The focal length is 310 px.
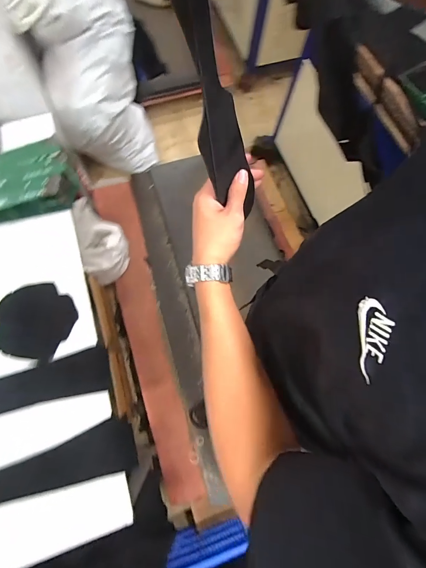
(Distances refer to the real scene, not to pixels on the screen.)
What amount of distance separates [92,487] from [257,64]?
229.6 cm

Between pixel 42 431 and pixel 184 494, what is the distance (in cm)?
77.9

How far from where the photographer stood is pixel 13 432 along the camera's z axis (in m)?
0.735

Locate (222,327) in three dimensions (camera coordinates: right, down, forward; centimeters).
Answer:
(0.9, 4.8, 36.5)

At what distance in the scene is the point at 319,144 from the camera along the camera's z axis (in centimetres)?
115.7

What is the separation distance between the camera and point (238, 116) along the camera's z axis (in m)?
2.090

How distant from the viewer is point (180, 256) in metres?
1.549

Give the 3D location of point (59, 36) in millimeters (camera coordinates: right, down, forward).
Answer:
(-553, -893, 983)

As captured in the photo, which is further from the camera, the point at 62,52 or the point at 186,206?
the point at 186,206

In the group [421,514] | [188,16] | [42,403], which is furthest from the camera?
[42,403]

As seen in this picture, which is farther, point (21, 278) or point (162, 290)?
point (162, 290)

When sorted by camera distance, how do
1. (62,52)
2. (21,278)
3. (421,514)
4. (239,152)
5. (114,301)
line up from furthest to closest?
(114,301)
(62,52)
(21,278)
(239,152)
(421,514)

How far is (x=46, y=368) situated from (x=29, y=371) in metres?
0.039

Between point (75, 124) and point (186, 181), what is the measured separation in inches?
22.62

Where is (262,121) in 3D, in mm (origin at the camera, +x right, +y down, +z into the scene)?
(366, -1235, 2220)

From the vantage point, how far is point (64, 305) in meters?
0.832

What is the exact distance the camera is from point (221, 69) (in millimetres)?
1831

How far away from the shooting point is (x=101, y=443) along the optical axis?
0.747 metres

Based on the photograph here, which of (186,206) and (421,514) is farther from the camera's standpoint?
(186,206)

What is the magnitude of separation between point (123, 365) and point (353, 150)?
4.151 feet

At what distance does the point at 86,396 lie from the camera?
76.5 centimetres

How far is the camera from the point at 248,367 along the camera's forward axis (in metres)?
0.356

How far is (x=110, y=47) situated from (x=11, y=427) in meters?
1.336
